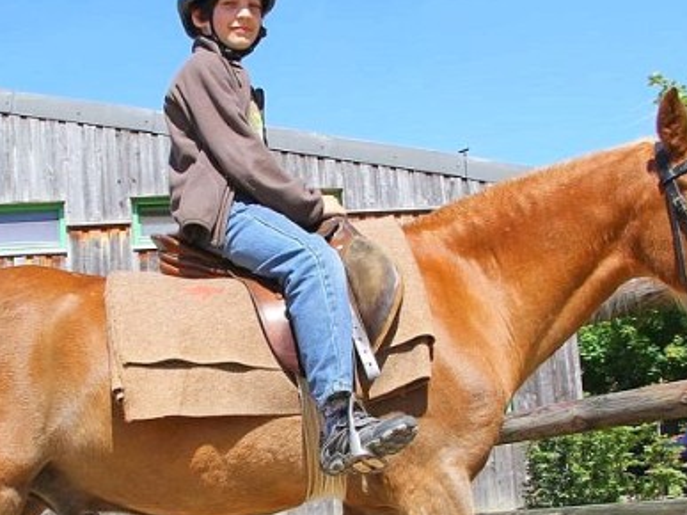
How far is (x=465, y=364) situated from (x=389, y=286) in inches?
15.6

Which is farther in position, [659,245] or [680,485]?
[680,485]

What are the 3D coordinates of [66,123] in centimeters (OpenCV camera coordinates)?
(-415, -199, 1580)

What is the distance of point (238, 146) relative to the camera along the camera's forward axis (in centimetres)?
386

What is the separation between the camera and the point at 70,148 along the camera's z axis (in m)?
15.7

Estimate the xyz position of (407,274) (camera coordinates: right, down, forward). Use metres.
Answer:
(0.23, 0.06, 3.90)

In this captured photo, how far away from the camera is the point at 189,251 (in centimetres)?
406

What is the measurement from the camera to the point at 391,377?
364 cm

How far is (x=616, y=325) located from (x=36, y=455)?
2344 cm

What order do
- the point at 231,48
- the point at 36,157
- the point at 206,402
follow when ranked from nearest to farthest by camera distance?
1. the point at 206,402
2. the point at 231,48
3. the point at 36,157

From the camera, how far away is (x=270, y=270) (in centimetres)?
372

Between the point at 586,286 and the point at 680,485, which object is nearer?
the point at 586,286

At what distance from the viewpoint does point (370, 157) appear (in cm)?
1611

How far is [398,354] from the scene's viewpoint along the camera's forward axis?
368 cm

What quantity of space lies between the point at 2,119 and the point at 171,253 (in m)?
12.6

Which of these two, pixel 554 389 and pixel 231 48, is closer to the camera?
pixel 231 48

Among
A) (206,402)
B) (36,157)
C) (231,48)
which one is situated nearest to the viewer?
(206,402)

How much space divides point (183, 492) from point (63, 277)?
982mm

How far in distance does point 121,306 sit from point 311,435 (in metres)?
0.82

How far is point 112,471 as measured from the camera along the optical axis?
12.2 feet

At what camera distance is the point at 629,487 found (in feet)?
55.1

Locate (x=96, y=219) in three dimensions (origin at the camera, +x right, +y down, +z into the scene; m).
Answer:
(-3.64, -0.56, 15.47)

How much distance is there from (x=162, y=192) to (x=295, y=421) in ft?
39.3
